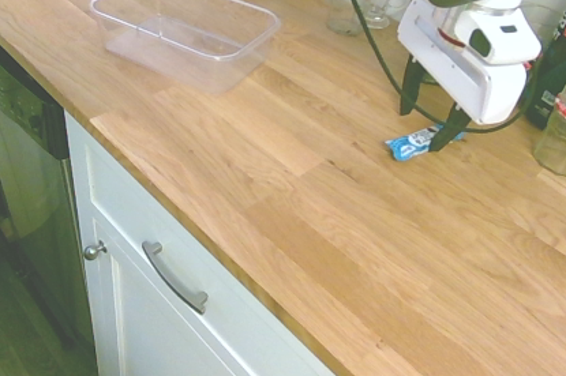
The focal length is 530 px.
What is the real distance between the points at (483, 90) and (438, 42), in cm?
9.6
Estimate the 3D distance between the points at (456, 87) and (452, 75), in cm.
1.6
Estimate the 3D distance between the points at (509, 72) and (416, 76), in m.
0.162
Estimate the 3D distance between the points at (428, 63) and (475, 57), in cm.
9.4
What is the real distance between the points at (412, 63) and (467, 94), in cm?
11.9
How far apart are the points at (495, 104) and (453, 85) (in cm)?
6.7
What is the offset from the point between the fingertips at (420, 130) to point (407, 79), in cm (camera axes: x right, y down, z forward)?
-1.9, -7.1, 0.0
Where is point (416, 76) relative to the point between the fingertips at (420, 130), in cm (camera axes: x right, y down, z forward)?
-1.1, -7.3, -1.6
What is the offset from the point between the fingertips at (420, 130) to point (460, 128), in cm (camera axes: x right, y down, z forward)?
2.5, -0.3, -7.4
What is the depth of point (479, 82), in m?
0.607
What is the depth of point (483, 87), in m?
0.599
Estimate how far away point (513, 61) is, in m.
0.566
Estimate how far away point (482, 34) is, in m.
0.571
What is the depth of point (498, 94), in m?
0.580
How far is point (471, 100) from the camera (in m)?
0.619
